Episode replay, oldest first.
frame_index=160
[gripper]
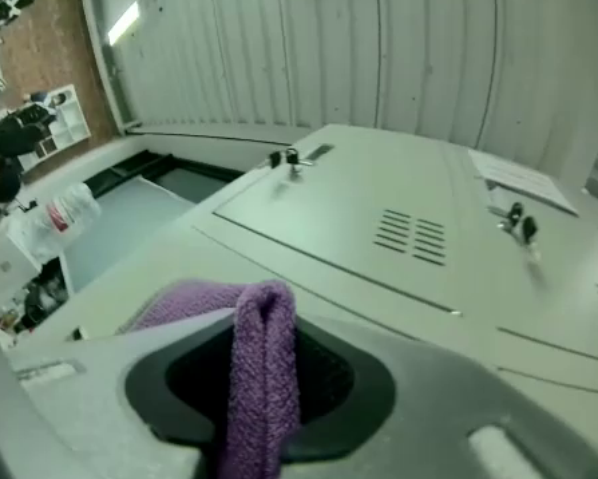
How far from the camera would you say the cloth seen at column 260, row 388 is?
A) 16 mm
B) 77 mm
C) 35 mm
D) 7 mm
B) 77 mm
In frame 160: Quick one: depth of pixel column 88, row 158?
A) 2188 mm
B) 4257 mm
A) 2188 mm
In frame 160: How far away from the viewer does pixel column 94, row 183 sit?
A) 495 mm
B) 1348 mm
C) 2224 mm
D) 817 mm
C) 2224 mm
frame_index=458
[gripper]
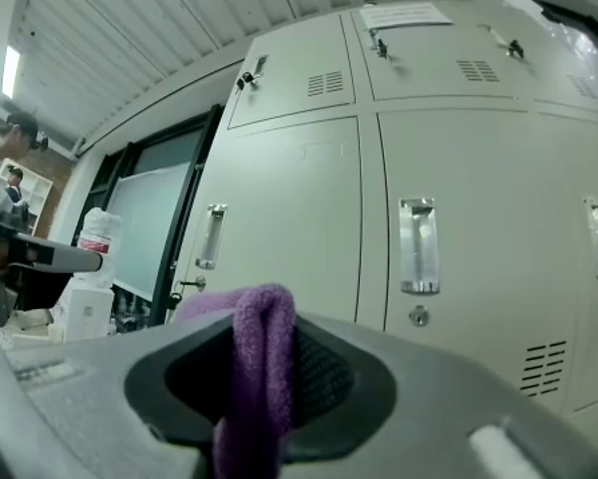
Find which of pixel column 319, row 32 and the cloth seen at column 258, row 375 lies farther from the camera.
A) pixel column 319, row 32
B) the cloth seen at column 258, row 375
A) pixel column 319, row 32
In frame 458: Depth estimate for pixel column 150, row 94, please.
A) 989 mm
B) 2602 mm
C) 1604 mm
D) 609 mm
C) 1604 mm
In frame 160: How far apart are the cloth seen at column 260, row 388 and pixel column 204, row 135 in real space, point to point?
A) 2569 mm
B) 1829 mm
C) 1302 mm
A) 2569 mm
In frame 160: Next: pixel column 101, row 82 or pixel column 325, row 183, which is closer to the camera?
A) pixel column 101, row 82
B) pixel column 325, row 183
B) pixel column 325, row 183
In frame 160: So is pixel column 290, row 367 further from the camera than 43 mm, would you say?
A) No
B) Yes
B) Yes
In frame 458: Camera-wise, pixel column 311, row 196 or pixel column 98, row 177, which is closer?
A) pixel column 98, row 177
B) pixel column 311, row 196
B) pixel column 311, row 196
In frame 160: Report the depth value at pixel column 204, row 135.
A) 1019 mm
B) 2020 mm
B) 2020 mm
